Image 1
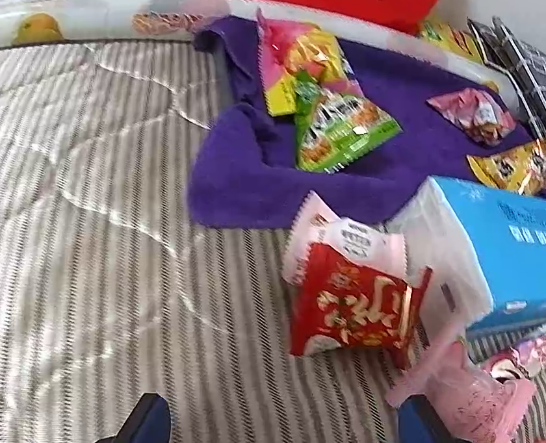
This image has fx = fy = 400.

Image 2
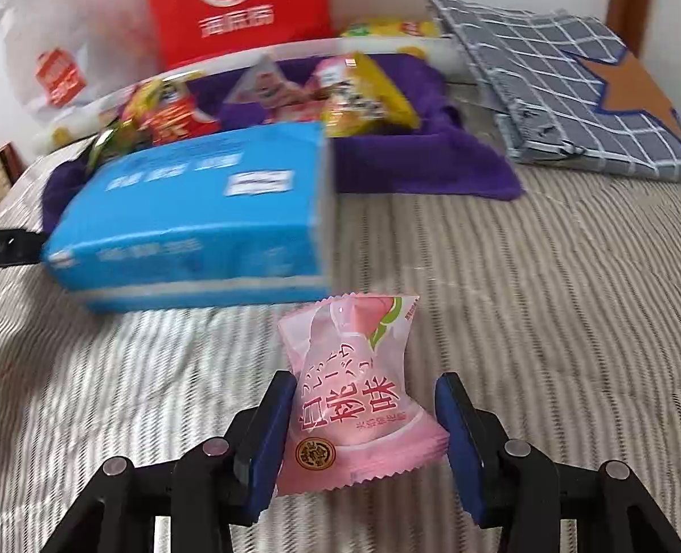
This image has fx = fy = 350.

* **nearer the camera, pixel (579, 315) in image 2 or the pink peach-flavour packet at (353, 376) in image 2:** pink peach-flavour packet at (353, 376) in image 2
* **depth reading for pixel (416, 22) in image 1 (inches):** 16.2
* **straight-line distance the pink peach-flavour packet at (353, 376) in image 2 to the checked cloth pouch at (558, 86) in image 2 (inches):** 13.3
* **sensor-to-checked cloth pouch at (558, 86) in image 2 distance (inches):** 10.1
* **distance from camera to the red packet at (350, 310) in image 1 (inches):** 7.1
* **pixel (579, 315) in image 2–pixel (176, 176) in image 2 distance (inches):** 8.3
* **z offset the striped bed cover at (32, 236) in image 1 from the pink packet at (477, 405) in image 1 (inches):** 1.2
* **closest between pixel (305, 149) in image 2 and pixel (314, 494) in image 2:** pixel (314, 494) in image 2
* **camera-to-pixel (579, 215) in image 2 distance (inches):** 7.7
